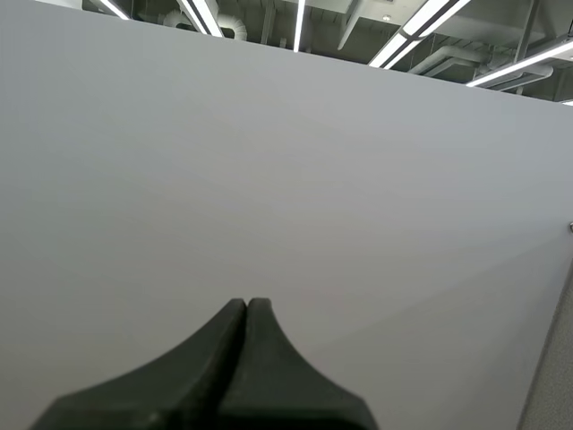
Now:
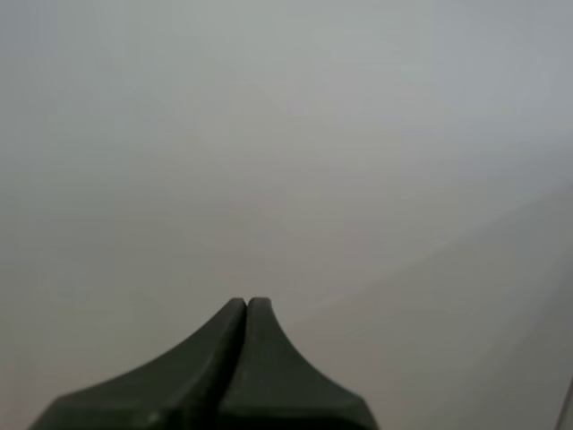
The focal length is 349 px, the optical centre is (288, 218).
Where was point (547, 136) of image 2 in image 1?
[493, 216]
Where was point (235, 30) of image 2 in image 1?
[219, 101]
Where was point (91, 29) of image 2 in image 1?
[83, 89]
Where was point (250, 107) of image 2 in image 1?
[228, 172]
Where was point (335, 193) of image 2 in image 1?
[303, 254]
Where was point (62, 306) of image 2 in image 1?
[24, 350]
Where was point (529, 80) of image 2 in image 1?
[478, 166]
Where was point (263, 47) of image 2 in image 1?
[244, 119]
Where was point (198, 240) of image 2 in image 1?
[170, 291]
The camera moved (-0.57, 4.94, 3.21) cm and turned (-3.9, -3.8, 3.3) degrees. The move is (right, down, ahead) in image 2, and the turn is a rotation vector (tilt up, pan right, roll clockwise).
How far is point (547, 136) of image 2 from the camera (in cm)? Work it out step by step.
Match in image 1: (493, 216)
Lens distortion: small
Corrected for the turn = (493, 216) rotated by (3.9, 3.8, -3.3) degrees = (525, 179)
Parallax in y = 179 - 136 = 43 px
Pixels from centre = 179 - 218 = -39 px
Depth = (focal length · move down - pixels from centre · move ahead) / parallax = (349 · 4.94 - (-39) · 3.21) / 43 = (1724.06 - (-125.19)) / 43 = 1849.25 / 43 = 43.0 cm
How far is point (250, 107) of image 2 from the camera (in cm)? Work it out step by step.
Match in image 1: (228, 172)
Lens distortion: small
Corrected for the turn = (228, 172) rotated by (3.9, 3.8, -3.3) degrees = (248, 151)
Parallax in y = 151 - 107 = 44 px
Pixels from centre = 151 - 218 = -67 px
Depth = (focal length · move down - pixels from centre · move ahead) / parallax = (349 · 4.94 - (-67) · 3.21) / 44 = (1724.06 - (-215.07)) / 44 = 1939.13 / 44 = 44.1 cm
